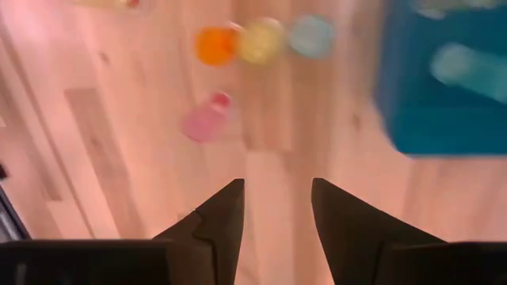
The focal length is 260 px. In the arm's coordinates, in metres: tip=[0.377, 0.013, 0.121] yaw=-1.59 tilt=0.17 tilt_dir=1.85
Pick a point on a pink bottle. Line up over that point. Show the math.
Pink bottle: pixel (204, 119)
Going straight down, the gripper lands at: (291, 106)
Error right in the image ≈ -0.081 m
Error up in the image ≈ -0.016 m
Image right, in the arm's axes = (cos(yaw), sin(yaw)) = (cos(-1.59), sin(-1.59)) = (-0.019, -1.000)
Image up, in the arm's axes = (-sin(yaw), cos(yaw)) = (1.000, -0.019)
Move = error right × image right + error up × image up = -0.081 × (-0.019, -1.000) + (-0.016) × (1.000, -0.019) = (-0.014, 0.081) m
New position = tip + move = (0.377, 0.013) + (-0.014, 0.081) = (0.363, 0.094) m
Distance to move = √((-0.014)² + 0.081²) = 0.082 m
Lined up to begin with (within 0.02 m)? 0.082 ≥ 0.02, so no
